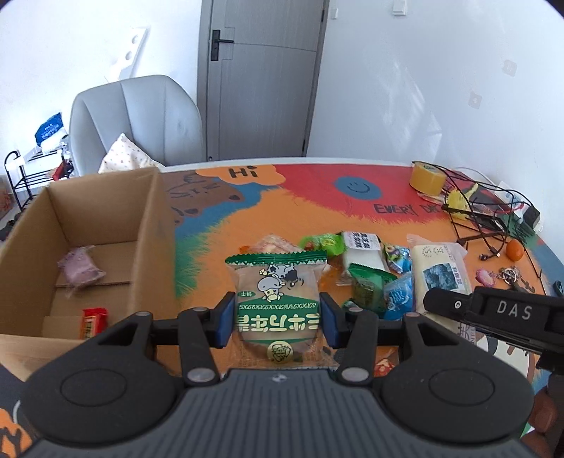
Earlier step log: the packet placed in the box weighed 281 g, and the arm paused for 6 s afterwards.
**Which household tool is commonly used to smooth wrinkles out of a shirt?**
An iron

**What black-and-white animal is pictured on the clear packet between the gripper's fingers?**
A cow

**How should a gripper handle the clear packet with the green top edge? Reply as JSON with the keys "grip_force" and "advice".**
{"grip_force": "gentle", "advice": "Pinch the packet lightly and lift slowly so the contents are not crushed."}

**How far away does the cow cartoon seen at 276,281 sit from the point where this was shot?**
13.8 cm

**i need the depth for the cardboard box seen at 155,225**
19.3 cm

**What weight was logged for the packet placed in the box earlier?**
281 g

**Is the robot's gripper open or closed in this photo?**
Open

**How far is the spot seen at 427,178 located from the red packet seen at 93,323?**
58.2 cm

